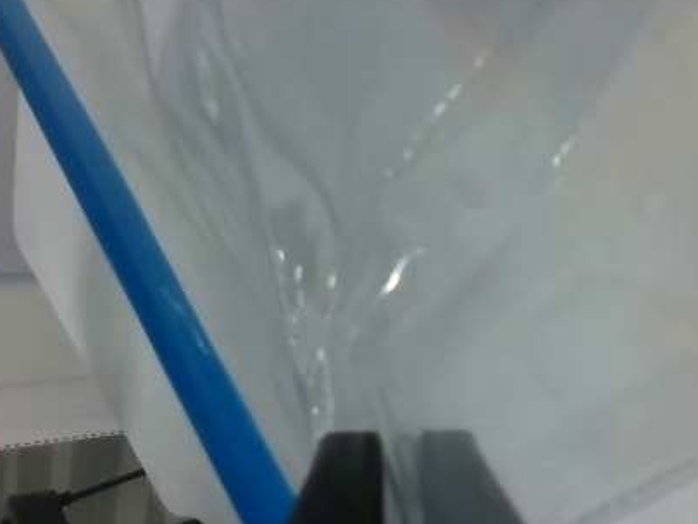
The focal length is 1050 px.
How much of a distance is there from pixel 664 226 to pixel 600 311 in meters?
0.03

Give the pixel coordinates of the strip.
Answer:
[105, 219]

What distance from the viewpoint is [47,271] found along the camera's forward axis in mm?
710

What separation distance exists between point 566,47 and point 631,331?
7.6 centimetres

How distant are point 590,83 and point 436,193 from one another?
0.06m

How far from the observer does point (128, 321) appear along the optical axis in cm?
57.2

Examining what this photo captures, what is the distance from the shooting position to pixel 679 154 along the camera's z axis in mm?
245

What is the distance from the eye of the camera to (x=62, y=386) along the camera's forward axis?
1460 mm

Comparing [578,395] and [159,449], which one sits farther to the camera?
[159,449]

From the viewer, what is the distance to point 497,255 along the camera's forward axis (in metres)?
0.29

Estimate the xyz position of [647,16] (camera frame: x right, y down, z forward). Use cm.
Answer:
(7.2, -5.9, 25.2)

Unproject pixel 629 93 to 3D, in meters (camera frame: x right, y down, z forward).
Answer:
(0.069, -0.041, 0.256)

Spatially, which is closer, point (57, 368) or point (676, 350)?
point (676, 350)

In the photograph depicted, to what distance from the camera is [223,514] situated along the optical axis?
1.564 ft

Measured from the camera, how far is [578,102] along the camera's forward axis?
27.0cm

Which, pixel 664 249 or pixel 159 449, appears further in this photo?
pixel 159 449

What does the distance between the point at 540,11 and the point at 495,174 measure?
0.05m

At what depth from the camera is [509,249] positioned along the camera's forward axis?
0.29 meters
